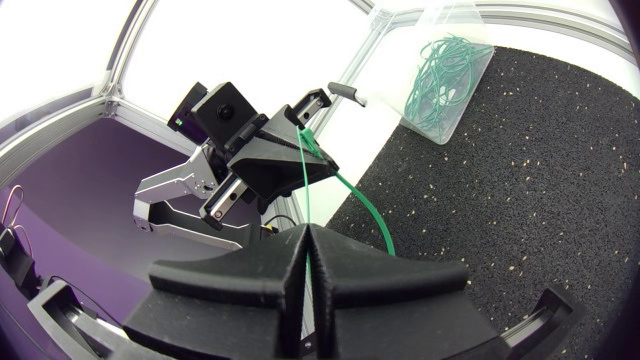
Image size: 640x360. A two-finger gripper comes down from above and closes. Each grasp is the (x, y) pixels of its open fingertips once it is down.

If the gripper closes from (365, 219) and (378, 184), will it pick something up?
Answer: Yes

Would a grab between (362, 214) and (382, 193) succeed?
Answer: Yes

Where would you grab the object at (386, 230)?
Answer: [[334, 235], [381, 191]]

